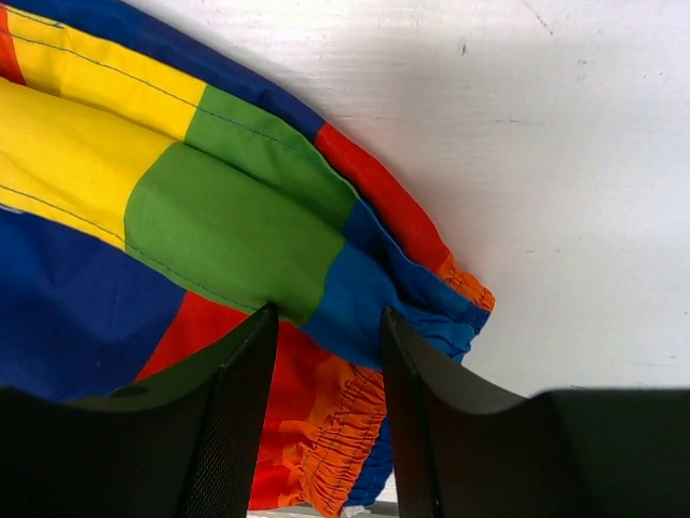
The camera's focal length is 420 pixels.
Prompt: Which sits closer to the camera, the surface at x=194, y=186 or the surface at x=519, y=231, in this frame?
Response: the surface at x=194, y=186

Prompt: Depth-wise, which is further back, the surface at x=267, y=299 or the surface at x=19, y=226?
Response: the surface at x=19, y=226

Prompt: does the surface at x=609, y=43 sit closer to the lens than the surface at x=590, y=162 does
Return a boolean.
Response: true

Prompt: What's the camera depth reading for the surface at x=43, y=127? (Unit: centimeters)
Response: roughly 12.6cm

